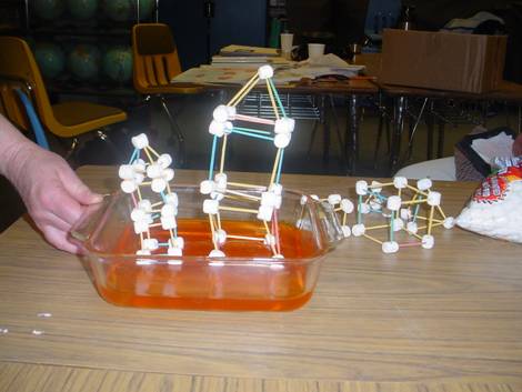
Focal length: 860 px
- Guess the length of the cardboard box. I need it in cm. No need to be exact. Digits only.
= 50
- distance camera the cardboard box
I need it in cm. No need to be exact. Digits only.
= 357
